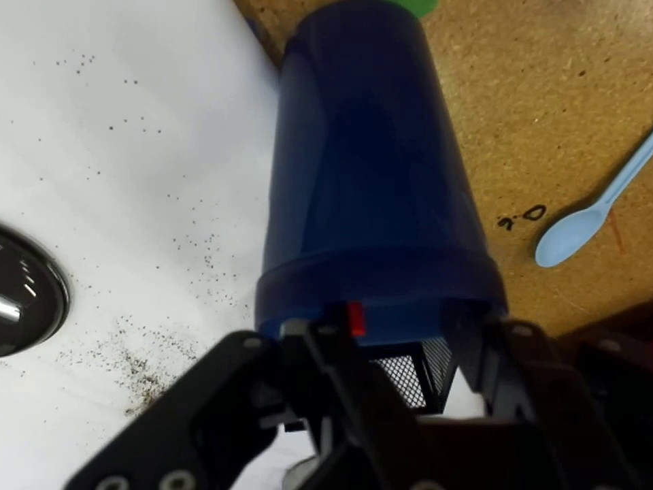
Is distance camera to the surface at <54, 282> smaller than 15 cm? No.
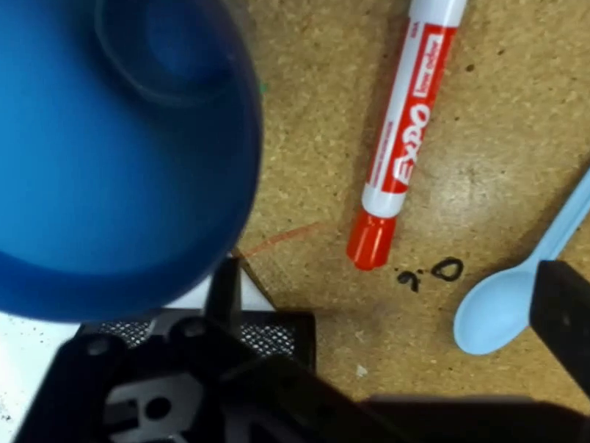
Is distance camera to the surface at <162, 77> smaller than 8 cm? No.
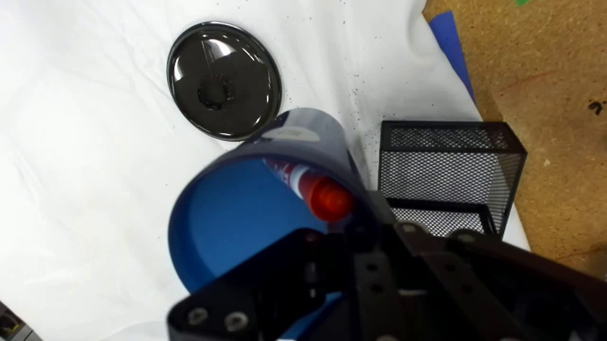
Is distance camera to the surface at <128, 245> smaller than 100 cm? Yes.
